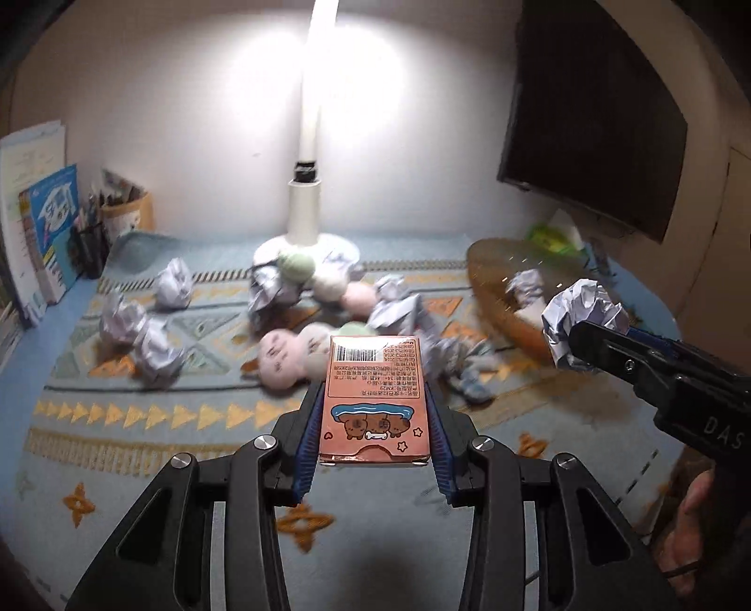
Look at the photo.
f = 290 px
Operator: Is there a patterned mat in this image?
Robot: yes
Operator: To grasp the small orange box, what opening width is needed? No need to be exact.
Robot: about 38 mm
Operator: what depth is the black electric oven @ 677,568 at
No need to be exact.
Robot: The camera can't see the black electric oven from here.
